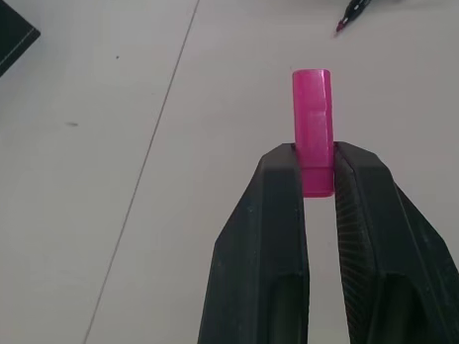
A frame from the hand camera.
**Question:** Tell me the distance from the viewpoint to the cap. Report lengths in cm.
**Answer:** That's 9.7 centimetres.

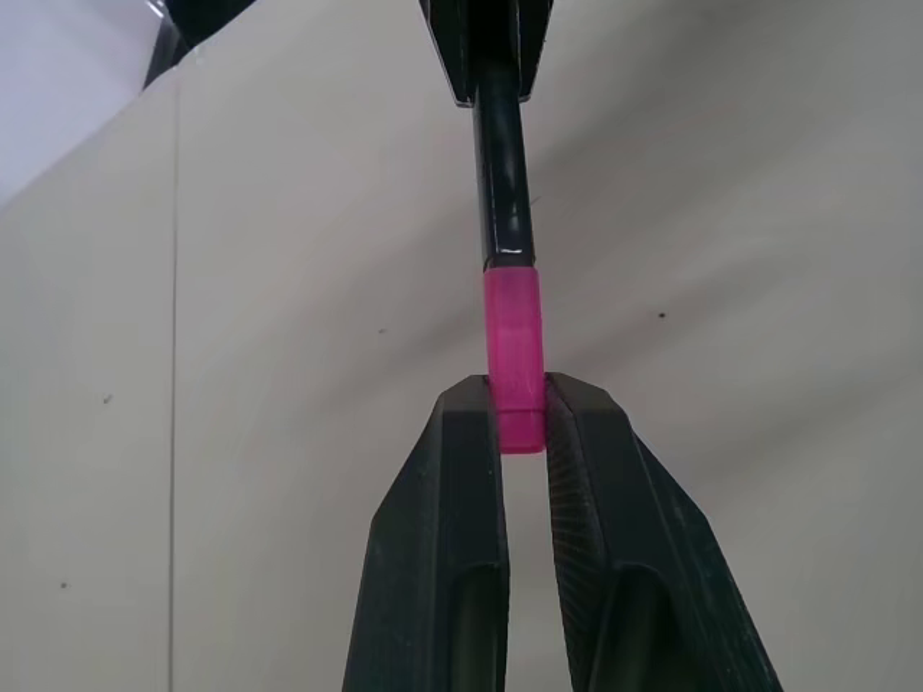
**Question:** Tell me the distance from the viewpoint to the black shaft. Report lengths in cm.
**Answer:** That's 10.9 centimetres.

